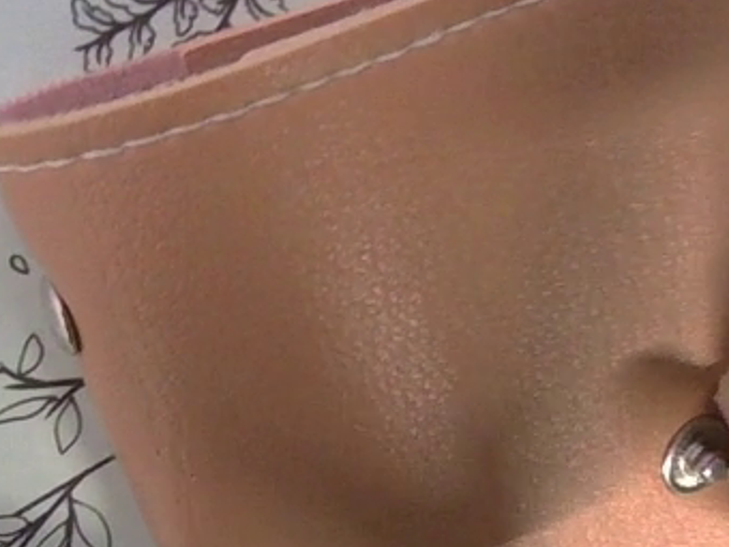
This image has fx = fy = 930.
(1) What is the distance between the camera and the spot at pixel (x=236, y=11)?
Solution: 80 millimeters
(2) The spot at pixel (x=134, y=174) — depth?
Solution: 65 millimeters
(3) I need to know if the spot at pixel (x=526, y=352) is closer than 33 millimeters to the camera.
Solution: No
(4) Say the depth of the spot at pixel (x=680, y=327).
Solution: 87 millimeters
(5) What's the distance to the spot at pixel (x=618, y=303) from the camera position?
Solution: 83 millimeters
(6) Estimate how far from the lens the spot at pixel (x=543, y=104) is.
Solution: 74 millimeters
